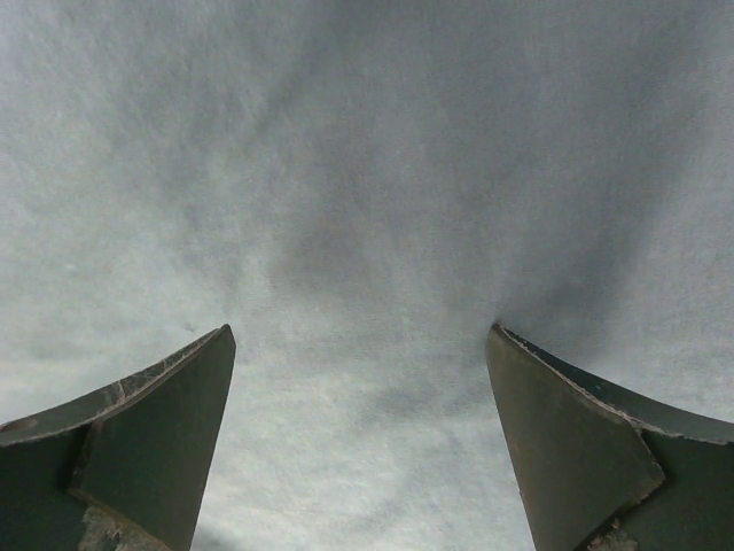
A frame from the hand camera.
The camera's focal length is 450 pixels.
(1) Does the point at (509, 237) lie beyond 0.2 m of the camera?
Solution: no
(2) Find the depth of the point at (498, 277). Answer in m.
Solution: Close to 0.146 m.
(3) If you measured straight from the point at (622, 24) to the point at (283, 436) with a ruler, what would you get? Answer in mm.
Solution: ~198 mm
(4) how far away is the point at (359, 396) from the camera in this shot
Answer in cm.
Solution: Maybe 18.5 cm.
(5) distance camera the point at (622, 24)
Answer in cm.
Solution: Its depth is about 10.9 cm.
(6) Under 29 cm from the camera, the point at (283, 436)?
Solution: yes
